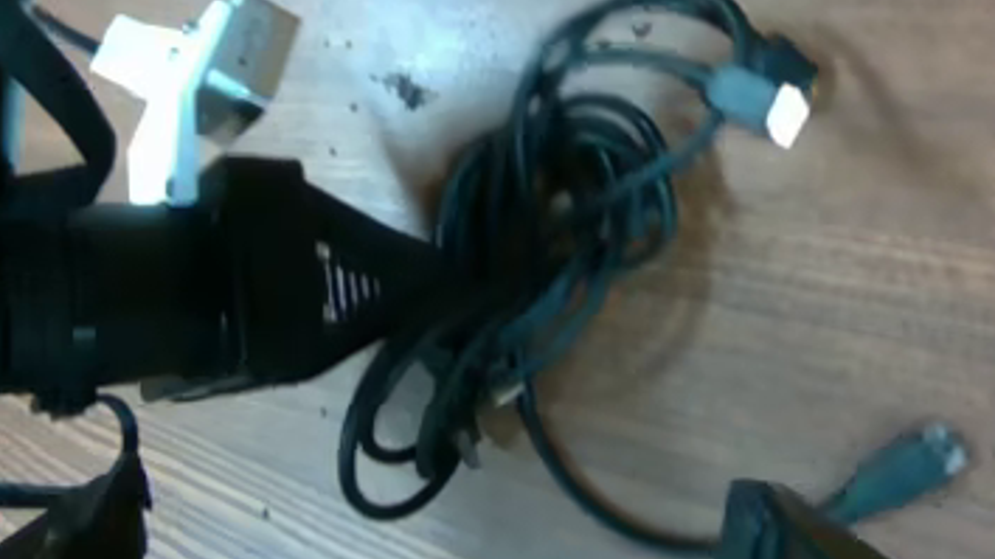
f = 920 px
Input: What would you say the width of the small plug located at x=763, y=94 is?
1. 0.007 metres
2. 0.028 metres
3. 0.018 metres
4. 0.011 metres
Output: 2.
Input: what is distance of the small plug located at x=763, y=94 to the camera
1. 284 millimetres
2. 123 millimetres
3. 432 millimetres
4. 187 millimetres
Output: 1.
